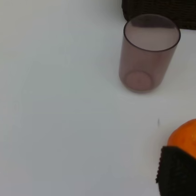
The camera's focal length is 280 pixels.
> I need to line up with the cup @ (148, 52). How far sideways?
From here, 91 mm to the right.
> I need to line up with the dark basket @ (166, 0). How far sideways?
From here, 142 mm to the right.
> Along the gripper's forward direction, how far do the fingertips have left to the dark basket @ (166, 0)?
It's 304 mm.
